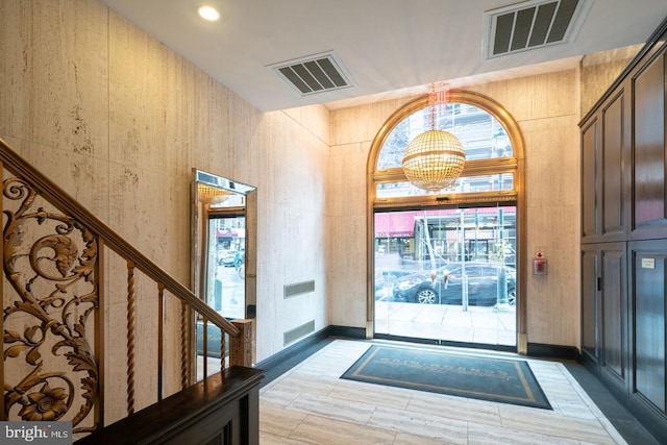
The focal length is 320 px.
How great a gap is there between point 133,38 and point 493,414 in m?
4.56

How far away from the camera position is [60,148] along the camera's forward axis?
210 centimetres

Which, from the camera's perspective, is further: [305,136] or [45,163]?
[305,136]

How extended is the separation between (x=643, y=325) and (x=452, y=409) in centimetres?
183

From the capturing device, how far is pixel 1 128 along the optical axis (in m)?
1.83

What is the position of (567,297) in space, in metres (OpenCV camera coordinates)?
(3.34, 1.07, 4.62)

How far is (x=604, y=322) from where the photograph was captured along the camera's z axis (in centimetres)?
361

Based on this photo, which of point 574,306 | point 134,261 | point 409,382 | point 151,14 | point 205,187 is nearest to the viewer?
point 134,261

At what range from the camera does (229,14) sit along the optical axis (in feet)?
7.94

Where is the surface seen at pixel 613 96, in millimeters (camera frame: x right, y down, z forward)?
(2921, -1316, 3381)

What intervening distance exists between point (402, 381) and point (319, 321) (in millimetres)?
2020

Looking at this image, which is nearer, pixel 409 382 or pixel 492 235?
pixel 409 382

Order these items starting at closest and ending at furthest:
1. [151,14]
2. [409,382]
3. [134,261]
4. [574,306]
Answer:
[134,261], [151,14], [409,382], [574,306]

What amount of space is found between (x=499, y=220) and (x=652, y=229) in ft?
7.91

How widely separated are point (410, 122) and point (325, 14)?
3.50 m

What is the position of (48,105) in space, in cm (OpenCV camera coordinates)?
(-180, -74, 204)

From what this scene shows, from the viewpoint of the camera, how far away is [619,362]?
3262mm

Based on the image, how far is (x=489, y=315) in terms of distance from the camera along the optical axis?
16.7ft

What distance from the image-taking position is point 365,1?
2314 mm

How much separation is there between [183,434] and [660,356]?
3452mm

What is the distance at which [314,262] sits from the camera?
17.8 ft

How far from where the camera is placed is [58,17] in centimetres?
209

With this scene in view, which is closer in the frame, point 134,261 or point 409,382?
point 134,261
